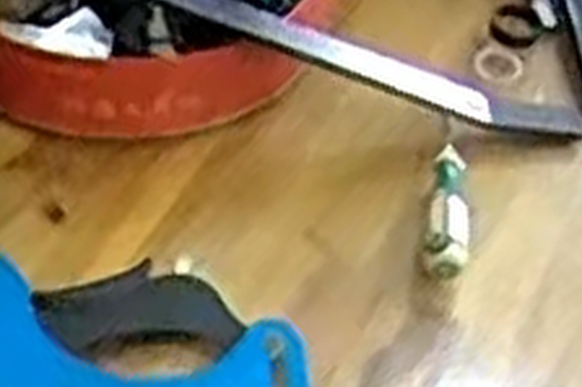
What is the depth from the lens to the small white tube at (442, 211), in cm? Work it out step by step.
Edge pixels: (453, 144), (443, 279)
True size across the line of sight: about 7.8 cm
Size in the image = sqrt((453 - 443)^2 + (279 - 144)^2) = 135 px
Focal length: about 1570 px
Depth = focal length * true size / size in the image = 1570 * 7.8 / 135 = 90.7 cm
